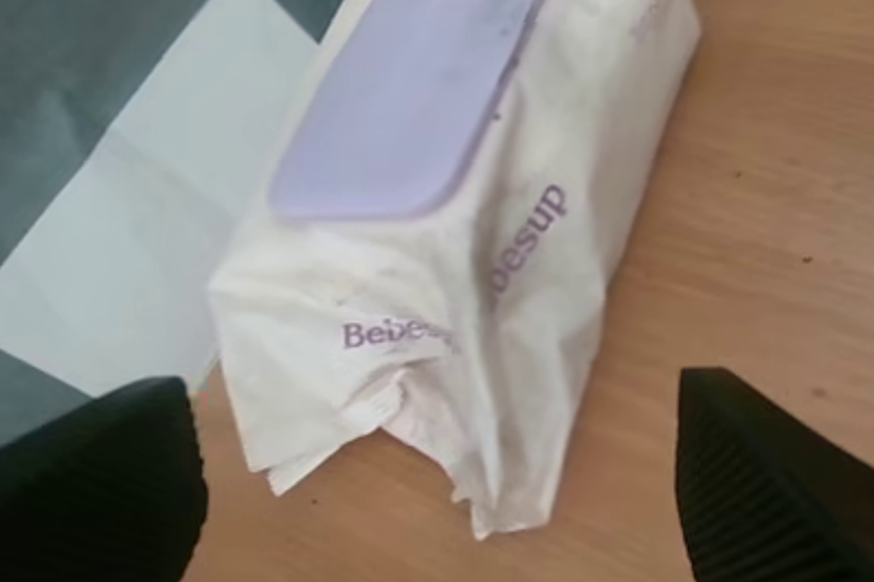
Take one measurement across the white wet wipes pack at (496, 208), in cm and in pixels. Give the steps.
Actual size ≈ 10.7 cm
Opposite edges: (282, 142), (622, 248)
Size in the image = √((622 - 282)² + (248 - 142)²) = 356 px
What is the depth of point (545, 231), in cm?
24.1
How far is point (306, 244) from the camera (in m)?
0.241
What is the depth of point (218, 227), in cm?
31.9
